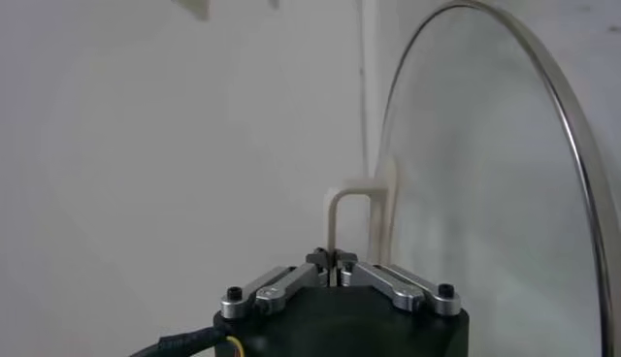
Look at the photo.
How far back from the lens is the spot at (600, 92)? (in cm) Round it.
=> 12 cm
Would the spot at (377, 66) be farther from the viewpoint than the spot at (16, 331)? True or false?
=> false
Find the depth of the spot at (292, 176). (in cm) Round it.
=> 58 cm
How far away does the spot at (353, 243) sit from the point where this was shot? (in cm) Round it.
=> 61 cm
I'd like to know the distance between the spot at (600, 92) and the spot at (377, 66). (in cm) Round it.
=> 35 cm
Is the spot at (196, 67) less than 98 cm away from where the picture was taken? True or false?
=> true
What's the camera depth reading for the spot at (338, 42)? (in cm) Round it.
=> 54 cm
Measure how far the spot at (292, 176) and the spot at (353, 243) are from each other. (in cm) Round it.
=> 17 cm
